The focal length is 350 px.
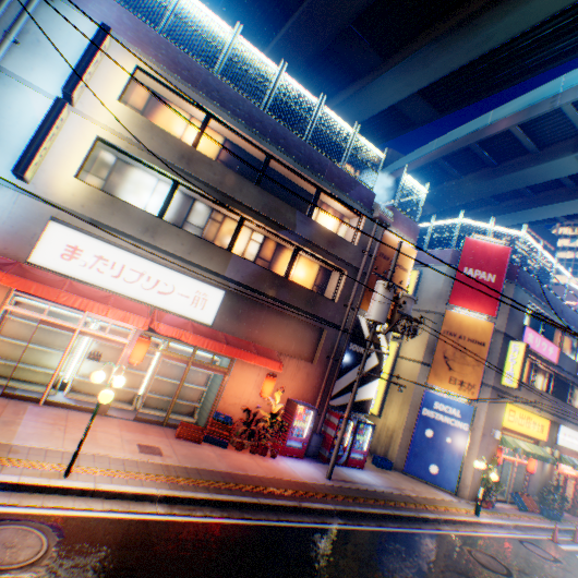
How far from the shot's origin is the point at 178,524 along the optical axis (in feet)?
26.5

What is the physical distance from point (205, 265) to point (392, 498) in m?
11.5

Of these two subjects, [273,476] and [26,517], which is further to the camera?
[273,476]

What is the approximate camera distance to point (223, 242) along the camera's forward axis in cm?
1479

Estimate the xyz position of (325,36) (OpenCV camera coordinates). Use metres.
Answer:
(2.52, -17.21, 22.71)

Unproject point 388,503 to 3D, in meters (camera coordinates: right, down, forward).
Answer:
(3.74, 7.89, 13.13)

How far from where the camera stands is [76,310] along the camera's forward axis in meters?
11.8

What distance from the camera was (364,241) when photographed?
17162 millimetres

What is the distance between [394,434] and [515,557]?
720 centimetres

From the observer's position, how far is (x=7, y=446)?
8438mm

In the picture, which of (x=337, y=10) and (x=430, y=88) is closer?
(x=337, y=10)

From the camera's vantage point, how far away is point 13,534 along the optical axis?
630 cm

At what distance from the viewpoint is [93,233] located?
39.2ft

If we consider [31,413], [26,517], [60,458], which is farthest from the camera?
[31,413]

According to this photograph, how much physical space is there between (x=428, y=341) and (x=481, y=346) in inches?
110

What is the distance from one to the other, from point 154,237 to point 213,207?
298 centimetres

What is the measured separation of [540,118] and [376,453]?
25097 mm

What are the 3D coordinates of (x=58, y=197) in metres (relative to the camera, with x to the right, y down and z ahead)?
(-7.10, -2.86, 11.21)

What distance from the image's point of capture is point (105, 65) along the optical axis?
11577 mm

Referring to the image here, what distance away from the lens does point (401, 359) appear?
2061 cm

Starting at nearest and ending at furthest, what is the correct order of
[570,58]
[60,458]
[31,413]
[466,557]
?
[60,458] < [31,413] < [466,557] < [570,58]

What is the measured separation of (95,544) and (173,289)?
7.96m

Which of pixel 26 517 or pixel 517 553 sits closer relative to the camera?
pixel 26 517
